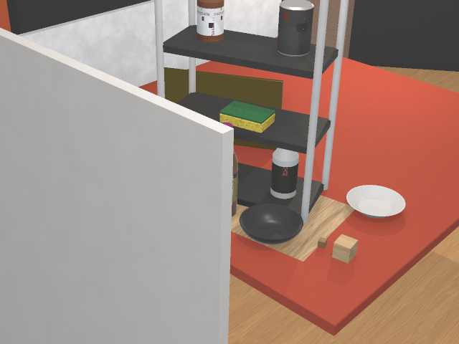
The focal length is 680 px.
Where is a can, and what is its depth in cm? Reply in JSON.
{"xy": [295, 27], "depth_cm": 146.6}
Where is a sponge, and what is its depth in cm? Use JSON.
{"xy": [247, 116], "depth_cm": 158.1}
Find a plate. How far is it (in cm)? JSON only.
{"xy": [376, 201], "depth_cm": 169.1}
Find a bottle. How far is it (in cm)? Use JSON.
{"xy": [284, 173], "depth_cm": 163.2}
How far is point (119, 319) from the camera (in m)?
1.173
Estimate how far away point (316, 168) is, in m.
1.837
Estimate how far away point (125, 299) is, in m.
1.133
